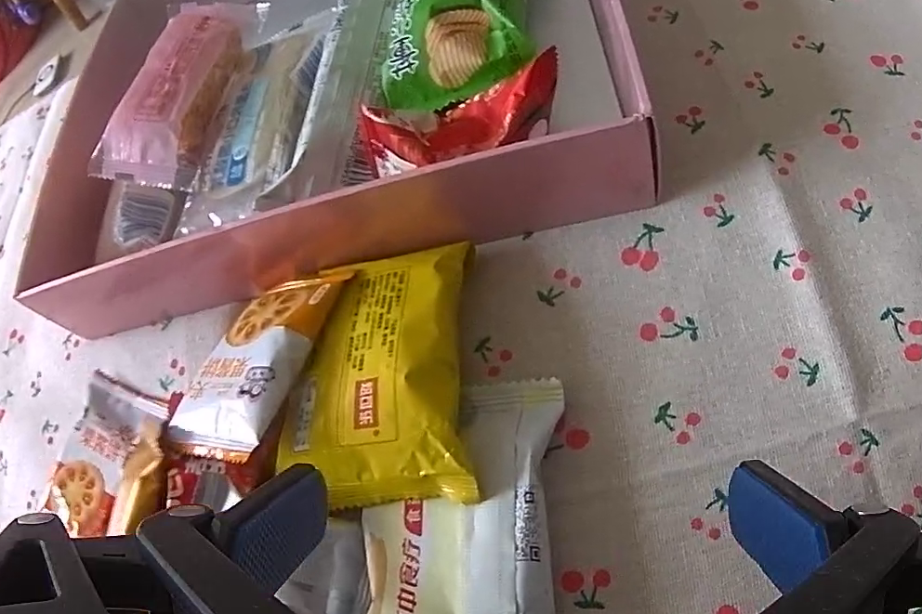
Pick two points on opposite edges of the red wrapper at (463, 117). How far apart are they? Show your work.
Actual size ≈ 6.6 cm
Edges: (363, 150), (555, 88)
Size in the image = sqrt((555 - 363)^2 + (150 - 88)^2) = 202 px
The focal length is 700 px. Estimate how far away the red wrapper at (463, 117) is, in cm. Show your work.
Depth = focal length * actual size / size in the image = 700 * 6.6 / 202 = 22.9 cm
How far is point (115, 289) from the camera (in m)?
0.227
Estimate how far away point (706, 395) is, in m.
0.196
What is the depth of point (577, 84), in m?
0.256
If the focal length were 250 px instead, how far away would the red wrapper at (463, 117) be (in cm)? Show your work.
Depth = focal length * actual size / size in the image = 250 * 6.6 / 202 = 8.2 cm
